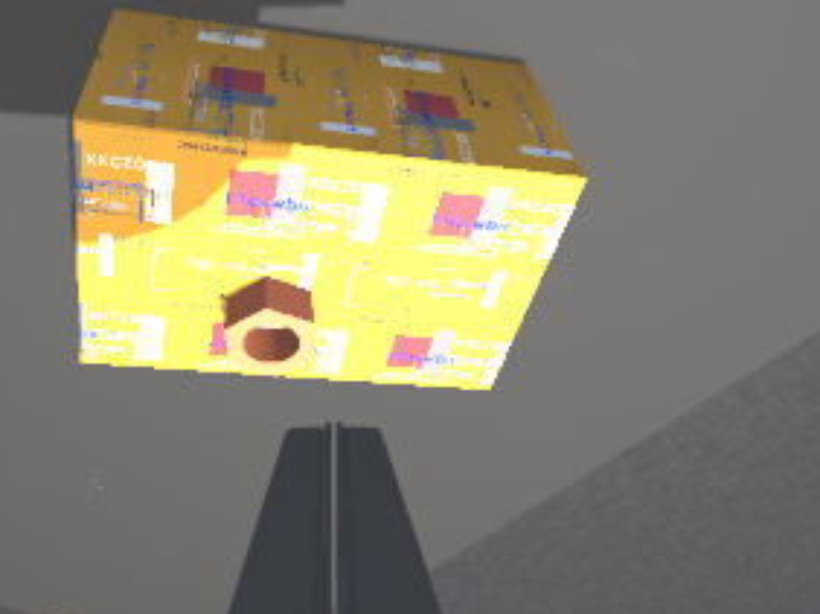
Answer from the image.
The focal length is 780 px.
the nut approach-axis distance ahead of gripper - 8 cm
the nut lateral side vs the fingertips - Left
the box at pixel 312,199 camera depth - 21 cm
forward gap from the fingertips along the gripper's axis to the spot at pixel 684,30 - 16 cm
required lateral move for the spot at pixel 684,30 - Right
